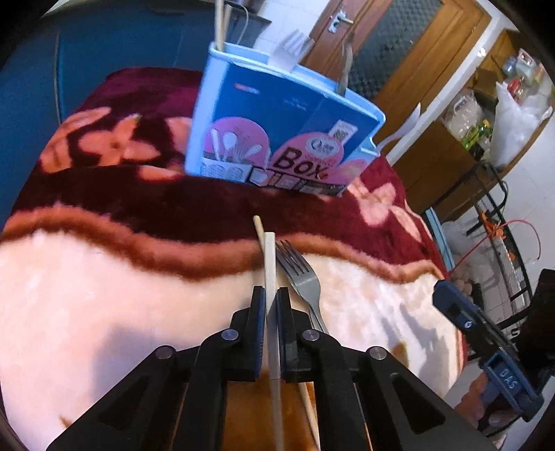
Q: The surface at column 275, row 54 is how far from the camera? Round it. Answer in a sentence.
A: It's about 14cm away.
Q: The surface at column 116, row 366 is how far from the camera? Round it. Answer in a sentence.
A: It's about 8cm away.
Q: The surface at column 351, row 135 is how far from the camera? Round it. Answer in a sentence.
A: It's about 15cm away.
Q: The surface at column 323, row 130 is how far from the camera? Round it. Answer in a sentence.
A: It's about 15cm away.
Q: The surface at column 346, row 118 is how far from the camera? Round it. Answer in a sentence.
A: It's about 14cm away.
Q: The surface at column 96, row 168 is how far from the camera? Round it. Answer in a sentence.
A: It's about 14cm away.
